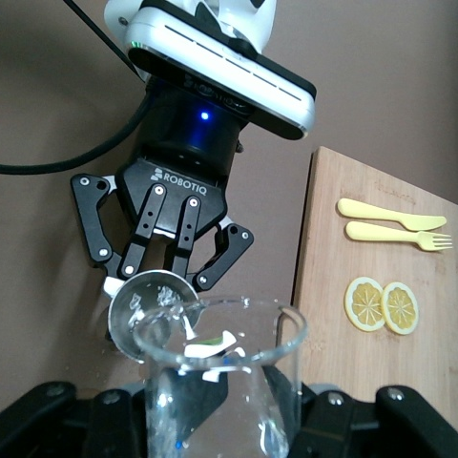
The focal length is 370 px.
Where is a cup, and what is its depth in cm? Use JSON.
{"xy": [224, 384], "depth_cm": 10.9}
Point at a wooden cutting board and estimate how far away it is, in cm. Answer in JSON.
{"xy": [427, 360], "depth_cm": 42.2}
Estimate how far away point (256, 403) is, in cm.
11.0
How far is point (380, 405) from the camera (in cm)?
10.5
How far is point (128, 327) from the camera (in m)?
0.19
